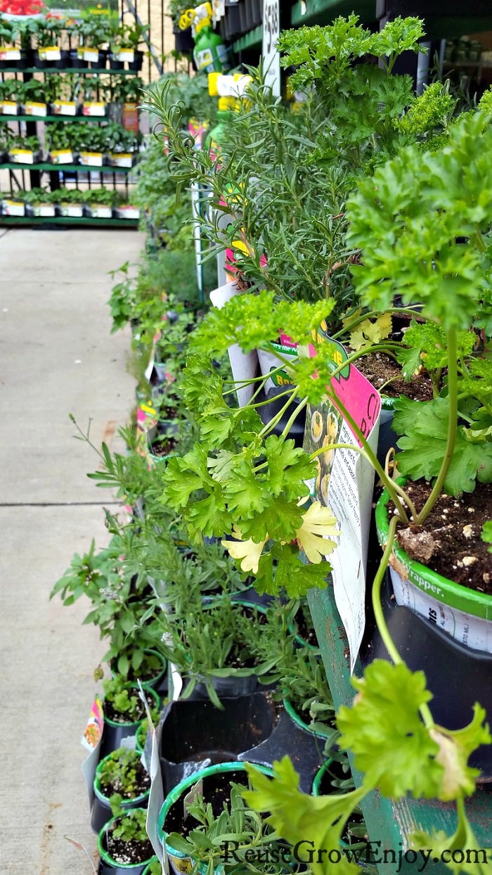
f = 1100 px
Estimate depth: the green leaf near (391, 731). [cm] Leave out the unit.
40.0

What's your best estimate of how long the plant care tag near (345, 480) is (cm)? Leave out the unit.
16.9

Checking: how far is the plant stem near (450, 426) from the green leaf near (391, 731) (cm)? Leave out the unit.
14.0

Estimate depth: the plant care tag near (345, 480). [cm] Leave out the unit.
53.5

The plant stem near (450, 426) — how wide is it in reality (cm)? Leave out the unit.
0.3

